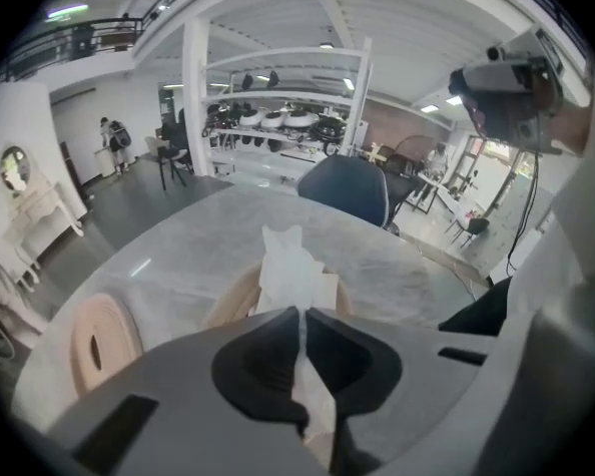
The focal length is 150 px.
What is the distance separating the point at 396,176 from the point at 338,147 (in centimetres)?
60.3

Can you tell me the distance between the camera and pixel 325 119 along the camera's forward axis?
125.4 centimetres

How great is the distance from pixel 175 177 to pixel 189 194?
0.84 metres

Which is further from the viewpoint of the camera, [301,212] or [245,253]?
[301,212]

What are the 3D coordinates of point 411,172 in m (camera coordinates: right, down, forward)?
(1.005, -0.577, 1.077)

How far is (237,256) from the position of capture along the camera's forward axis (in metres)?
0.28

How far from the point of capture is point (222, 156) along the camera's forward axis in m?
1.95

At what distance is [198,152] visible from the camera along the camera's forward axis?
184.2 centimetres

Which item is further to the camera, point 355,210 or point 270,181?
point 270,181

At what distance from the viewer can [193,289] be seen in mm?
221

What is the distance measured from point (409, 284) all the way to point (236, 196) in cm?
51.5

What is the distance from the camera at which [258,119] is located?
56.98 inches

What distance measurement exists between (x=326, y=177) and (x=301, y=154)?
1.88 m

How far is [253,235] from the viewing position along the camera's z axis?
0.33 metres

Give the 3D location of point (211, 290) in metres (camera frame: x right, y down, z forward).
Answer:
(-0.143, 0.087, 0.226)

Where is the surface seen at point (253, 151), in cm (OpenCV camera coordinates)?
(-71.6, -140.6, 221.4)

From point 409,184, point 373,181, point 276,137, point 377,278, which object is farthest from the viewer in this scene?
point 276,137

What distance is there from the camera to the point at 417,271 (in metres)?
0.30

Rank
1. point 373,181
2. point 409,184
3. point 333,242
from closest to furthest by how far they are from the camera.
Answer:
1. point 333,242
2. point 373,181
3. point 409,184

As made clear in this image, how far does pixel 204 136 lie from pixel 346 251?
2.39m

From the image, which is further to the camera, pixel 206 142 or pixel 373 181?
pixel 206 142

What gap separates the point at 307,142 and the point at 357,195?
986 millimetres

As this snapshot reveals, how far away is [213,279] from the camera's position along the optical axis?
0.24 meters
